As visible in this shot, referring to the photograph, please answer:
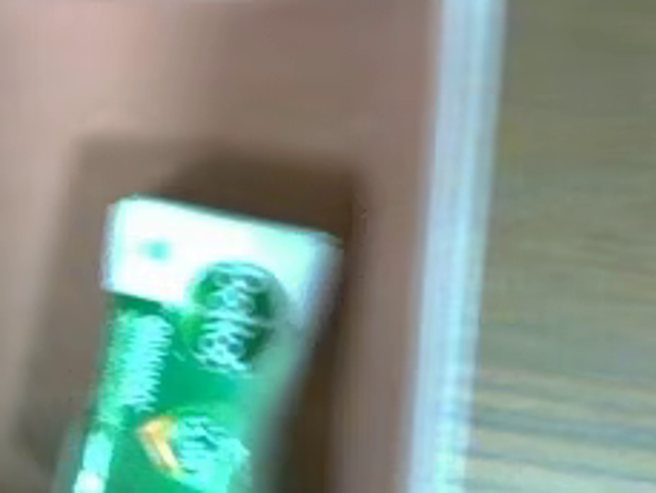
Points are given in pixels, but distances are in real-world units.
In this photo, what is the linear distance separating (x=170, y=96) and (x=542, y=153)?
0.362 ft

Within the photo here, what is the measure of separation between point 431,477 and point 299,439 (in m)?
0.086

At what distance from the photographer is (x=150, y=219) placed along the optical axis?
0.236 m

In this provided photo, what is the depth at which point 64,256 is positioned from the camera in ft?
0.842

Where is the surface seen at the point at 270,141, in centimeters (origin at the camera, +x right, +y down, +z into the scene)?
(-1.7, -3.0, 26.6)

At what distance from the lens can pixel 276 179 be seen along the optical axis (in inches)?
10.48

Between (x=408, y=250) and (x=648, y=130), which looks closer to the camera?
(x=408, y=250)

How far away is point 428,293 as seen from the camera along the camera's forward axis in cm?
18.8

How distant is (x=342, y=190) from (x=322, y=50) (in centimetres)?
4.0

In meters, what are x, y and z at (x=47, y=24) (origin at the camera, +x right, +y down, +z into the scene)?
(-0.079, -0.062, 0.254)

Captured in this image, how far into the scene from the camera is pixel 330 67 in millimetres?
267

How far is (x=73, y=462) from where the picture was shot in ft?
0.845

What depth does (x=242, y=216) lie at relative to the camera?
26.5 cm

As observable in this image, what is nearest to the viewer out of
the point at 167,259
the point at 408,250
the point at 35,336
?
the point at 408,250

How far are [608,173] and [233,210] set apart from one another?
0.368ft

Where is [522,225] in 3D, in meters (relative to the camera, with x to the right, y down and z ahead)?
(0.056, -0.006, 0.280)

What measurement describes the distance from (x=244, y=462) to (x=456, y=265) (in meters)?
0.085

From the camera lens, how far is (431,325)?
0.614 feet

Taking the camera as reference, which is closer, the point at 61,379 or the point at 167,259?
the point at 167,259

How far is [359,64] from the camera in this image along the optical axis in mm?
269

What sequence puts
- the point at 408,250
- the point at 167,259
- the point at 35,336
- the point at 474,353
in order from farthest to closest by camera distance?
the point at 474,353, the point at 35,336, the point at 167,259, the point at 408,250

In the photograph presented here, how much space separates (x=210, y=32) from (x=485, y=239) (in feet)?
0.327

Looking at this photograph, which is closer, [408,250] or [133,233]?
[408,250]
